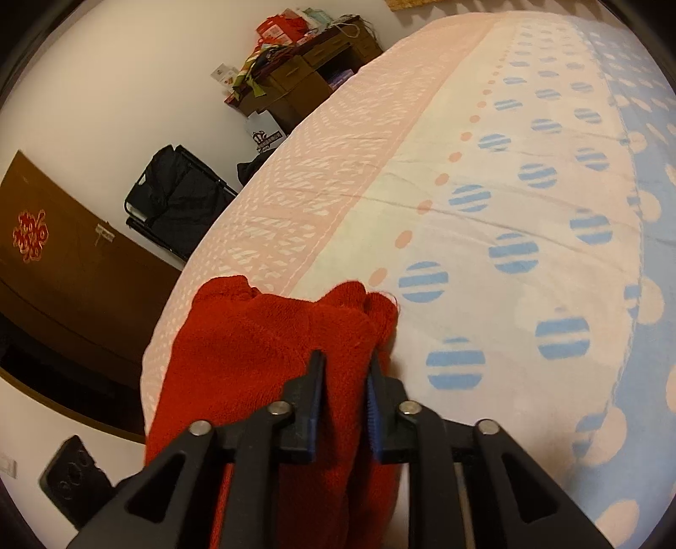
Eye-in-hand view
Q1. What's the depth of point 226,114 in this frame? (in metres) No need to be exact.
A1. 1.37 metres.

Q2. Range to the paper bag @ 263,135? (in metres) No need to be exact.
A2. 1.52 metres.

Q3. Estimate how far the paper bag @ 263,135 lies from point 436,121 in the physical scene. (in metres) No need to be exact.
A3. 1.74 metres.

Q4. What's the z-distance of point 390,312 from the camera? (in metres) No need to be exact.
A4. 0.13 metres.

Q5. Along the viewing direction, how far away is point 436,121? (in metres) No need to be exact.
A5. 0.19 metres.

Q6. Can you tell if point 417,369 is more than 0.22 metres away from the camera? (Y/N)
A6. N.

Q7. Is the distance from the camera to point 355,207 smaller than the distance from the camera to point 389,395? (Y/N)
A7. N.

